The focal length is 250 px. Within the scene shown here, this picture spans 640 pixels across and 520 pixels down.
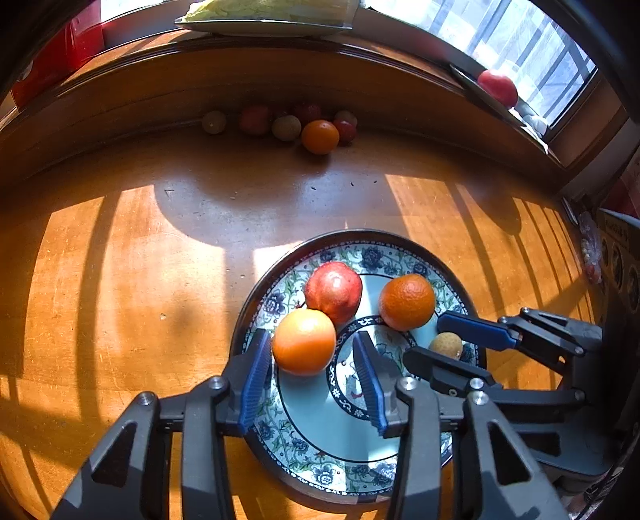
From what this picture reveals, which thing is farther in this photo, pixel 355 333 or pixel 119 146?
pixel 119 146

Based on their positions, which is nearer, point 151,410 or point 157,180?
point 151,410

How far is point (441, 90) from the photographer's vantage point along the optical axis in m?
0.202

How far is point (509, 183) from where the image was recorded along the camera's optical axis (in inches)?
12.38

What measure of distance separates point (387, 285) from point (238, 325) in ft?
0.287

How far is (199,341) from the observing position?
0.131m

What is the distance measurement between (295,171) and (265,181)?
2.8 cm

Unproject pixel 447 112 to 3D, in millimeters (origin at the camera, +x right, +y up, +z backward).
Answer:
(182, 213, -235)

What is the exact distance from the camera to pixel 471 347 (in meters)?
0.150

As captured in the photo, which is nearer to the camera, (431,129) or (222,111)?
(222,111)

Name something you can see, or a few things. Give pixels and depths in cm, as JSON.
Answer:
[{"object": "wide table", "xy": [120, 280], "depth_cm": 13.2}, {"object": "smooth orange", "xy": [304, 340], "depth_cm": 11.0}]

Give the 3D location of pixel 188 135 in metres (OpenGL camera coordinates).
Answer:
(-0.120, 0.136, -0.194)

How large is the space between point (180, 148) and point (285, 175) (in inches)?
4.25

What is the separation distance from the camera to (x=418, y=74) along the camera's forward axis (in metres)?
0.186

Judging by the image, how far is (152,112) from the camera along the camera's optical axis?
168mm

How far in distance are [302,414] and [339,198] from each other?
0.530 feet

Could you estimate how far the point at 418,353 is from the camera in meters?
0.120

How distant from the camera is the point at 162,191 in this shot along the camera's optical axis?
16.4 cm
